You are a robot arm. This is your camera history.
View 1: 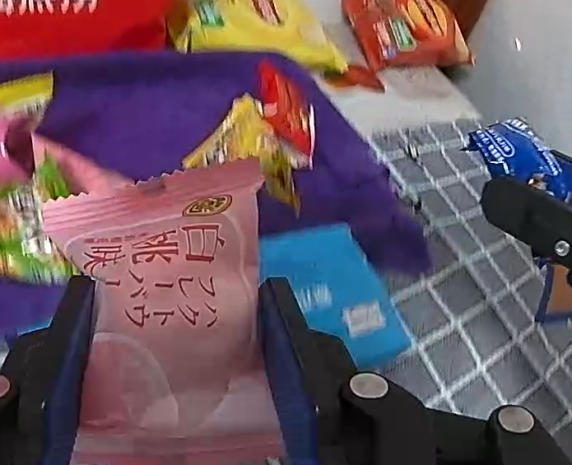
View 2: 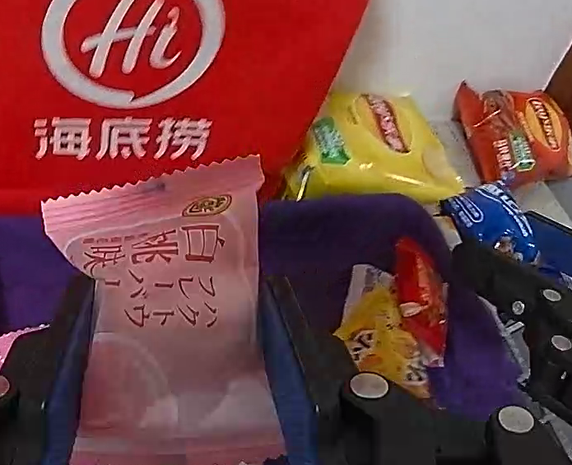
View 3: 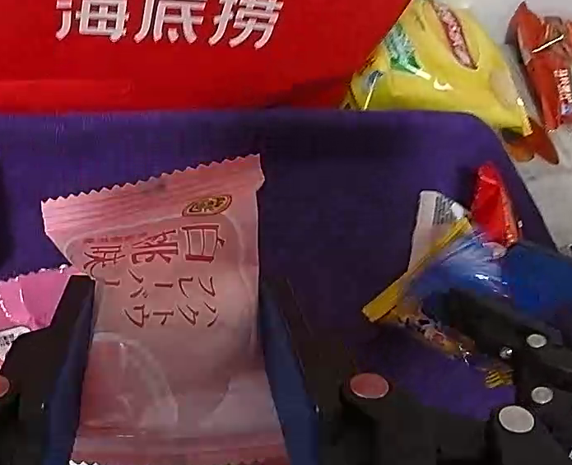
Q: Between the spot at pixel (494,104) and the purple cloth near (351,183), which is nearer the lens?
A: The purple cloth near (351,183)
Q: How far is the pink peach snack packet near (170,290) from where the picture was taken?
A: Approximately 0.105 m
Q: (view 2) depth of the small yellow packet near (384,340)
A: Approximately 0.281 m
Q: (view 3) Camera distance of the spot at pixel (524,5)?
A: Approximately 0.431 m
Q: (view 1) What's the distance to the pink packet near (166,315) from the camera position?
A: Approximately 0.104 m
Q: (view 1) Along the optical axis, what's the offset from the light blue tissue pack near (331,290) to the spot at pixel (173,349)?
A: Approximately -0.160 m
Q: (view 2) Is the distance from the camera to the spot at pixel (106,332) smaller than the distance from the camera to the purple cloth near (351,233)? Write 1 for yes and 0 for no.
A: 1
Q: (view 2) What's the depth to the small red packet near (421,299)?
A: Approximately 0.303 m
